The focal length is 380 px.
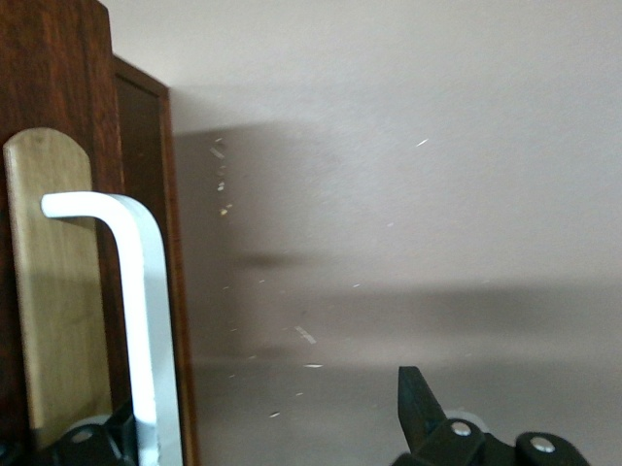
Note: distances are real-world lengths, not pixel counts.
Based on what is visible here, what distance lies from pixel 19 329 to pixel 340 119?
203mm

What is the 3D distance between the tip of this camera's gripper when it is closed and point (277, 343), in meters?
0.10

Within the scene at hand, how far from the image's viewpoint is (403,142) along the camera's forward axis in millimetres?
243

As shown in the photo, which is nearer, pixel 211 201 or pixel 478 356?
pixel 478 356

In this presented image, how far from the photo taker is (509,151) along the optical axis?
0.23m

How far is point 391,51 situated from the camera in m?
0.24

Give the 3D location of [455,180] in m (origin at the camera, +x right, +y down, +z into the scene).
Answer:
(0.090, -0.036, 0.238)

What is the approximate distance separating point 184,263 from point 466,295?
19.7 centimetres

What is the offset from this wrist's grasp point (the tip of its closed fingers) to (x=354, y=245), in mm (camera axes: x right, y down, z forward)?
(37, -57, 89)

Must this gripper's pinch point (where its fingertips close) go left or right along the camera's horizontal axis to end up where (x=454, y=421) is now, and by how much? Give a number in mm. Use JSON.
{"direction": "right", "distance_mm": 51}

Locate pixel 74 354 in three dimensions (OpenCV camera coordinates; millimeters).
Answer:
(-80, 39, 125)

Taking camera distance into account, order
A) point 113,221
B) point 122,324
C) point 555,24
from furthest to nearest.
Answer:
1. point 555,24
2. point 122,324
3. point 113,221

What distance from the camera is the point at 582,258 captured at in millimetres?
227

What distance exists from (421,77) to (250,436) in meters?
0.28

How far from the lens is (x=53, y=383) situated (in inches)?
4.66

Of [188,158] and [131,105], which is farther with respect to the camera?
[188,158]

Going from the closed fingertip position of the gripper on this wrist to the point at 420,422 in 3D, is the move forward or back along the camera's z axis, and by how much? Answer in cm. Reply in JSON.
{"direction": "back", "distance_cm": 4.7}

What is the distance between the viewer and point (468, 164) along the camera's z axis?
0.774ft

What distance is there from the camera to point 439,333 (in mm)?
246

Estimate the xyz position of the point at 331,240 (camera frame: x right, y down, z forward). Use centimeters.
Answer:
(1.2, 0.2, 25.6)

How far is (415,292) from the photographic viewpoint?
247 millimetres

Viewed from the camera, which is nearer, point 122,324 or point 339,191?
point 122,324

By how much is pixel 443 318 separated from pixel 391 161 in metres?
0.11

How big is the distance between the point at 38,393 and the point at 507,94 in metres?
0.27

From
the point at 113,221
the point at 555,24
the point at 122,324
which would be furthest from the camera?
the point at 555,24

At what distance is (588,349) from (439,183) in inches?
5.40

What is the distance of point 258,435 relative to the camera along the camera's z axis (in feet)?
0.90
